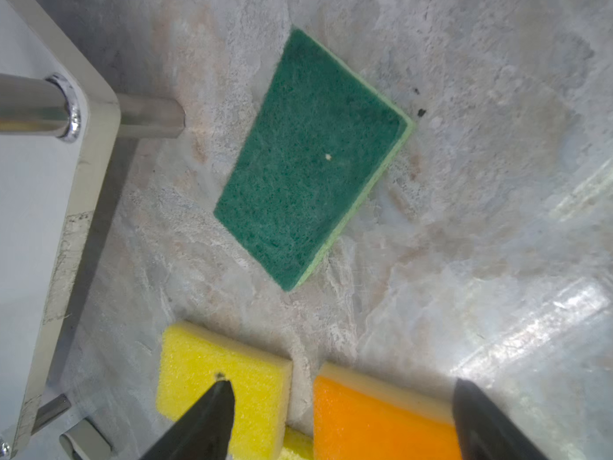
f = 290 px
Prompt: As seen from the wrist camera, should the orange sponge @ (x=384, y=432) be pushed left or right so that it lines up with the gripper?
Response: Left.

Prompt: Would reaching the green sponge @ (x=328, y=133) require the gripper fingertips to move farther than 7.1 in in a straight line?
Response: No.

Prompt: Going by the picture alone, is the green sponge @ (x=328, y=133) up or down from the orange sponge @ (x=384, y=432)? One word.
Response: Up.

